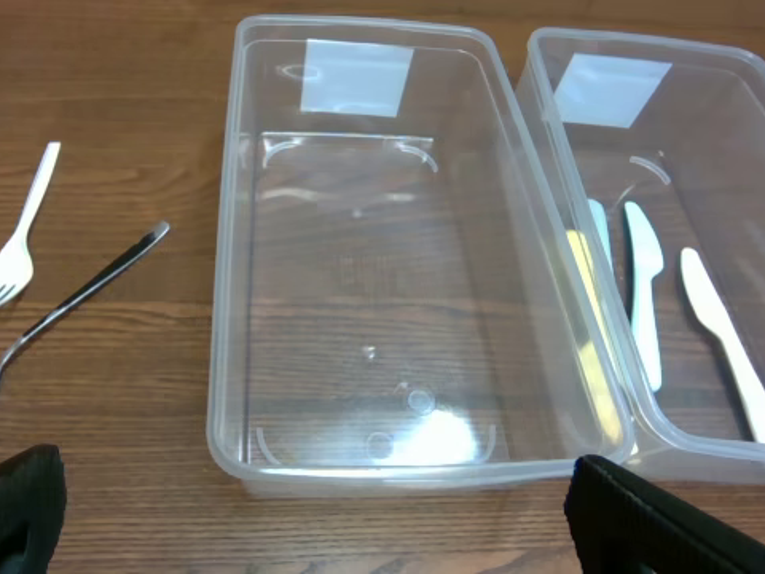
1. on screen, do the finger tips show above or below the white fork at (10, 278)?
The finger tips appear below the white fork at (10, 278) in the frame.
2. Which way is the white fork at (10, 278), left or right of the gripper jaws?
The white fork at (10, 278) is positioned to the gripper's left.
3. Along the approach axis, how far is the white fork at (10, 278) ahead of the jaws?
The forward distance from the fingertips along the gripper's pointing direction to the white fork at (10, 278) is 9.5in.
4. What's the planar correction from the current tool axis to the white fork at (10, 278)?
The sideways and vertical offset from the gripper's axis to the white fork at (10, 278) is 8.1in left and 2.9in down.
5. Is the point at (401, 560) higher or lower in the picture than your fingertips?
In the picture, the point at (401, 560) appears lower than the fingertips.
